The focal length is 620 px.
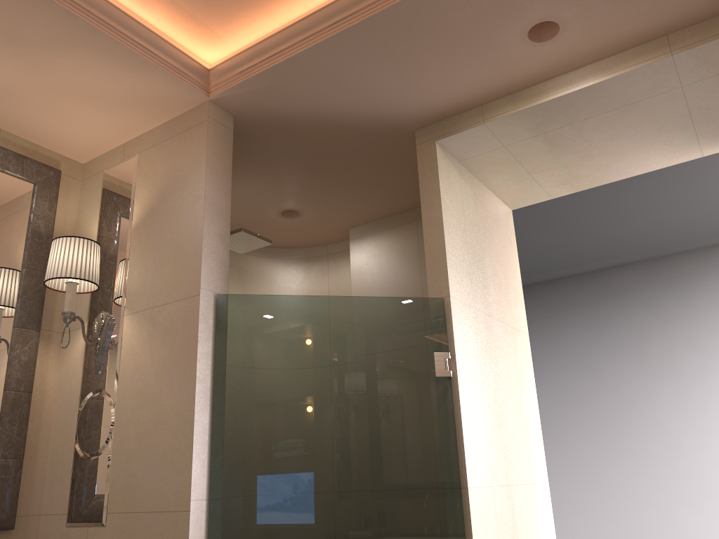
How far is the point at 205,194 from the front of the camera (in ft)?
6.85

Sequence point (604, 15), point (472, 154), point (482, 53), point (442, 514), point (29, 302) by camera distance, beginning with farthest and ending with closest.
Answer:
1. point (442, 514)
2. point (472, 154)
3. point (29, 302)
4. point (482, 53)
5. point (604, 15)

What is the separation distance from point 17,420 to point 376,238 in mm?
1804

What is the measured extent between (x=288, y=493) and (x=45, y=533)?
3140 millimetres

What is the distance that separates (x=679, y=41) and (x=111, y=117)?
6.39ft

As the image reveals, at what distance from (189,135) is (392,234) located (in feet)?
4.16

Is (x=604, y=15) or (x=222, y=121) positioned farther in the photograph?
(x=222, y=121)

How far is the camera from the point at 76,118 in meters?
2.28

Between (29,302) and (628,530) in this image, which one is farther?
(628,530)

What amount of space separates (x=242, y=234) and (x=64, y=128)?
2.58ft

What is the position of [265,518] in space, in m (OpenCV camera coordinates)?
(-0.74, 1.96, 4.89)

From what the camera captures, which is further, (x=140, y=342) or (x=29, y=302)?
(x=29, y=302)

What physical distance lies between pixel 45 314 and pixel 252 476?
10.2ft

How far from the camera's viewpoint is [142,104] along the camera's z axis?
2.21 meters

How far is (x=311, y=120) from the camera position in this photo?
2355mm

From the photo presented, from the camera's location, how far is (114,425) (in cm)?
204

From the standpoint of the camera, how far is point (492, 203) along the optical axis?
2.79m

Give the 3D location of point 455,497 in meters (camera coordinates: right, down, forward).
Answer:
(0.74, 1.77, 4.83)

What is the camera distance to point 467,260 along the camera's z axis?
2384 millimetres

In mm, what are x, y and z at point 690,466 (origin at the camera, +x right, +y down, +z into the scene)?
(2130, 1267, 4006)

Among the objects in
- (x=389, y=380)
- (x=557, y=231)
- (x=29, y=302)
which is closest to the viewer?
(x=29, y=302)

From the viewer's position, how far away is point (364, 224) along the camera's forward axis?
10.8 feet

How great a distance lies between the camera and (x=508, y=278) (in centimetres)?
274
